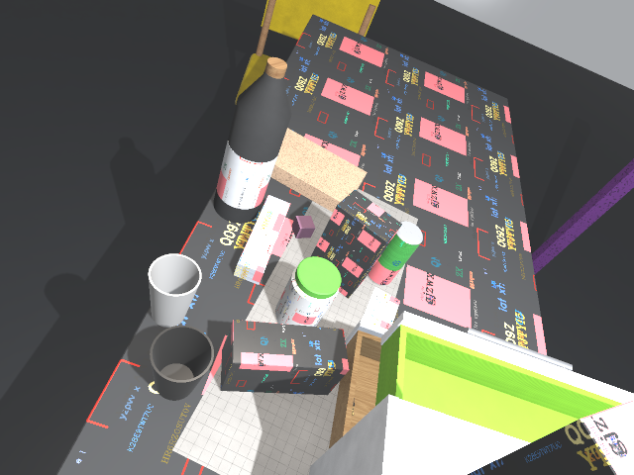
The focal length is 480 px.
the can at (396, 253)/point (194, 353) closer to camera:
point (194, 353)
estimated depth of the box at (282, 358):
642 millimetres
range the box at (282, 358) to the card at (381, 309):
283 millimetres
